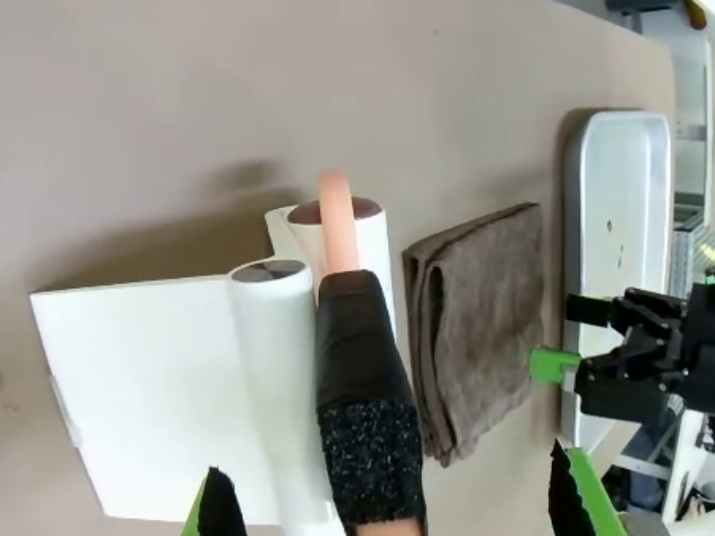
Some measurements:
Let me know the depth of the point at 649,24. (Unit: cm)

Approximately 322 centimeters.

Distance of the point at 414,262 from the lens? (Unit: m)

0.35 meters, roughly.

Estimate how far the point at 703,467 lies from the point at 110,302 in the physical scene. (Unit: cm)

roughly 276 centimeters

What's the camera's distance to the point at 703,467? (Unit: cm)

219 centimeters, roughly.

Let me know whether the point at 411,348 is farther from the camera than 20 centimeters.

yes

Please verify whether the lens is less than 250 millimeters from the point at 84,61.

yes

